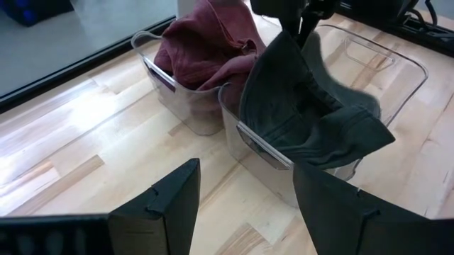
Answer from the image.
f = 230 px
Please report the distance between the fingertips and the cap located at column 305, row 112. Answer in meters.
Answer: 0.236 metres
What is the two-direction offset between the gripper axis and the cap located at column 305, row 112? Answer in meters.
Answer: right by 0.096 metres, then down by 0.032 metres
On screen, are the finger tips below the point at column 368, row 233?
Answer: no
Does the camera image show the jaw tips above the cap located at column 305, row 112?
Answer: no
